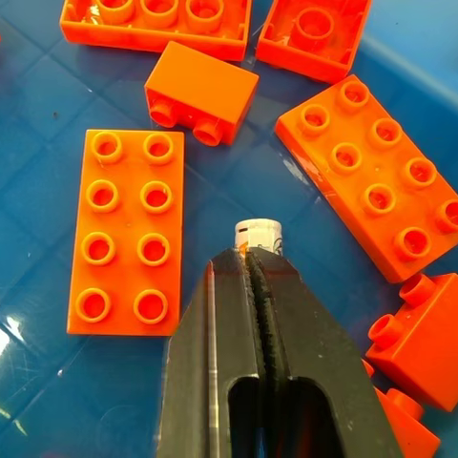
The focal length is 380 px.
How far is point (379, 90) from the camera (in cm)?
13.0
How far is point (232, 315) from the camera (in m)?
0.067
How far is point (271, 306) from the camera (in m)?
0.069
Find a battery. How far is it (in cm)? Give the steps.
Pixel: (259, 232)
Edges: (235, 236), (281, 236)
Apparent span = 281 − 235 = 46 px
Actual span ≈ 1.4 cm
Distance from the camera = focal length × actual span / apparent span = 380 × 1.4 / 46 = 11.6 cm
